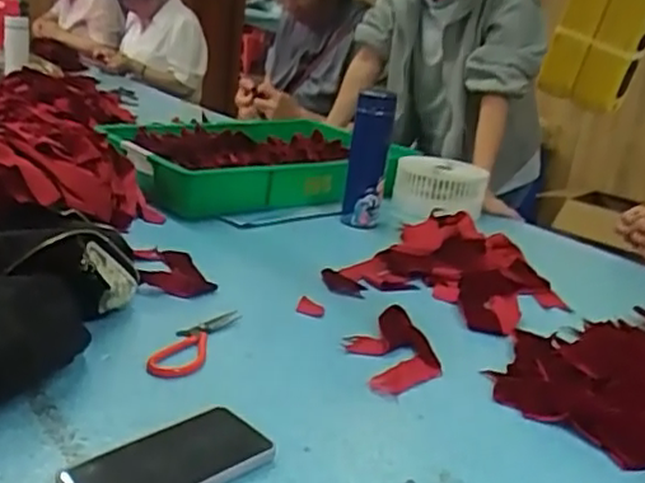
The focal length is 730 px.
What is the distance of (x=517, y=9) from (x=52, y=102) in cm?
93.6

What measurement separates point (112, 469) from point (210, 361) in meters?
0.187

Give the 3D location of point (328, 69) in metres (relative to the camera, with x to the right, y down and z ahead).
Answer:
(0.014, -0.405, 1.716)

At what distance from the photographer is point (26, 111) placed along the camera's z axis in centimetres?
151.0

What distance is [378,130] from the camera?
114.0 centimetres

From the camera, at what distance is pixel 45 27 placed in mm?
2607

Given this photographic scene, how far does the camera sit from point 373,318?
0.872 metres

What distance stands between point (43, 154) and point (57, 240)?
29.0 centimetres

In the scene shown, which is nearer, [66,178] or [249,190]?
[66,178]

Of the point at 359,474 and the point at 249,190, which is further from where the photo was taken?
the point at 249,190

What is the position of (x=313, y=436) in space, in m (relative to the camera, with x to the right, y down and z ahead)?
(-0.008, 0.170, 0.633)

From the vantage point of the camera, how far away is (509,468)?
25.05 inches

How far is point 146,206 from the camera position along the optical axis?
3.736 feet

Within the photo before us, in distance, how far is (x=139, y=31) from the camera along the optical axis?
2.229 metres

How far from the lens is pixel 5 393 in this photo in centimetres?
59.9

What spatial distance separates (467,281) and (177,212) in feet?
1.511

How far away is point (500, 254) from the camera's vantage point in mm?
1088

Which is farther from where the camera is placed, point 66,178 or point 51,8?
point 51,8

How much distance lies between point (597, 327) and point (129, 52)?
6.129 ft

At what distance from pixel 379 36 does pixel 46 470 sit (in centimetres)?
116.1

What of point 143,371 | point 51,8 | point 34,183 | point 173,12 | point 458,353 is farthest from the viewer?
point 51,8

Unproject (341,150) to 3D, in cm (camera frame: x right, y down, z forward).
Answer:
(3.7, -18.2, 146.1)

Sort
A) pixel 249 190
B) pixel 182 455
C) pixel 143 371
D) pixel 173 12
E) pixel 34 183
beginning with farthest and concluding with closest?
pixel 173 12
pixel 249 190
pixel 34 183
pixel 143 371
pixel 182 455
